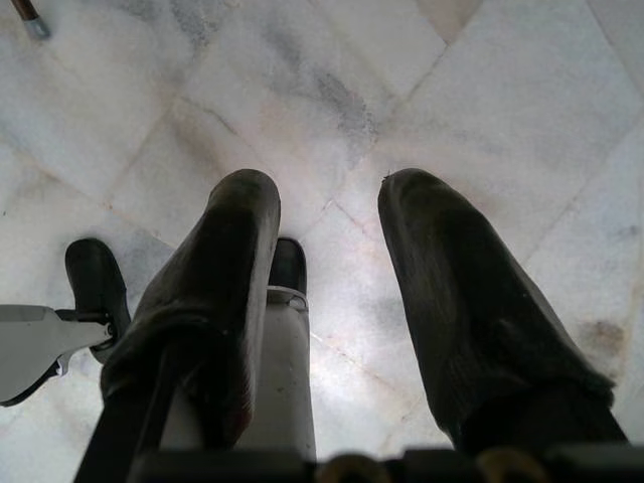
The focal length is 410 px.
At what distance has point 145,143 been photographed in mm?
620

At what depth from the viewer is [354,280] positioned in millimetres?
660

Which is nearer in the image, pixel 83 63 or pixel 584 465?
pixel 584 465

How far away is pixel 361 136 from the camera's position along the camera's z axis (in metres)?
0.65

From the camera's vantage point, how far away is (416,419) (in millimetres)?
691

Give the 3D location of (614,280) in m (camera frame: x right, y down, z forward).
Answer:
(0.517, 0.081, 0.708)

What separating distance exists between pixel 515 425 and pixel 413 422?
0.68m

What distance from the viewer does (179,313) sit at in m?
0.08

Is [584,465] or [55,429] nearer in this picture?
[584,465]

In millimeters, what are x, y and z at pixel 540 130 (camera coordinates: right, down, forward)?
(370, -172, 675)

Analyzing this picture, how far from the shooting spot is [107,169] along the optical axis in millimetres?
619

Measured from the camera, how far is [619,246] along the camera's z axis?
2.308ft

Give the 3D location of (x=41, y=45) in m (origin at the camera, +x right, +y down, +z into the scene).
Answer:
(-0.402, -0.274, 0.598)

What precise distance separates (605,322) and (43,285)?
0.93m

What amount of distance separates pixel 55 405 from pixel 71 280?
22.0 centimetres

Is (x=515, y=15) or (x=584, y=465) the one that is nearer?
(x=584, y=465)

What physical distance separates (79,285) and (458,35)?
0.69 meters

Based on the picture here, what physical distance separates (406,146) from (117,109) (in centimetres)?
44.5

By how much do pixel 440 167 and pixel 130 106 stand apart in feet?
1.60

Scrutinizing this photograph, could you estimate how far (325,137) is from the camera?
2.102 ft

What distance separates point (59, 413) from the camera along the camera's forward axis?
651mm
